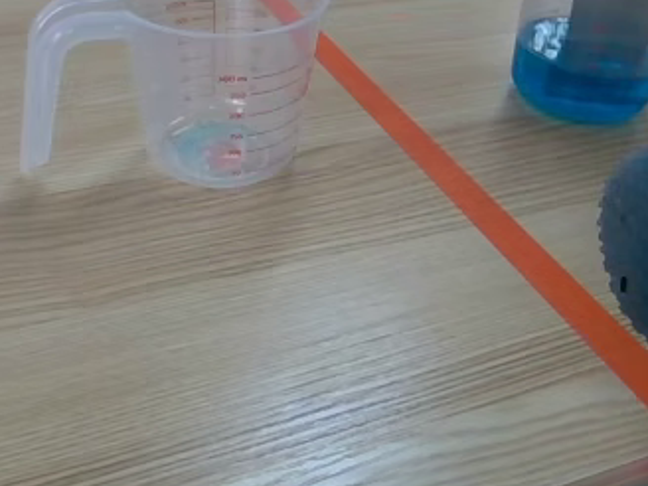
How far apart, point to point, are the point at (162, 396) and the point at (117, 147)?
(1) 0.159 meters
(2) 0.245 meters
1
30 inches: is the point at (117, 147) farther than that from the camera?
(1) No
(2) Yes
1
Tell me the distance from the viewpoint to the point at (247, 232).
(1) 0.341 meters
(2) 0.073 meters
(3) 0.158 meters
1
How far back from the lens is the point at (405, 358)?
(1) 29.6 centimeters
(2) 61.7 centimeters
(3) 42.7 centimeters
1
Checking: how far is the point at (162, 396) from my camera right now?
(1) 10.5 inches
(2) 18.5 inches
1
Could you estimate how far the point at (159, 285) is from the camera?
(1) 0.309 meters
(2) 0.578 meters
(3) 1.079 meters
1
